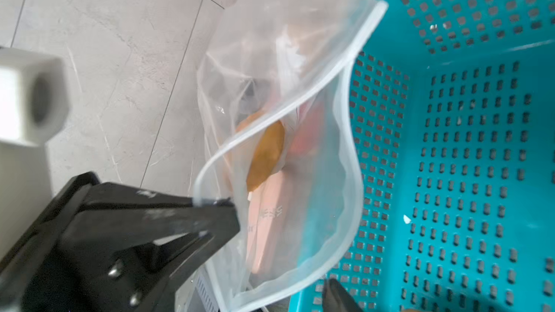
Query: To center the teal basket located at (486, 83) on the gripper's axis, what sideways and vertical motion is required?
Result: right: 22.0 centimeters, up: 3.3 centimeters
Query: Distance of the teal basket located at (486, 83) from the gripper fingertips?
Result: around 28.3 centimeters
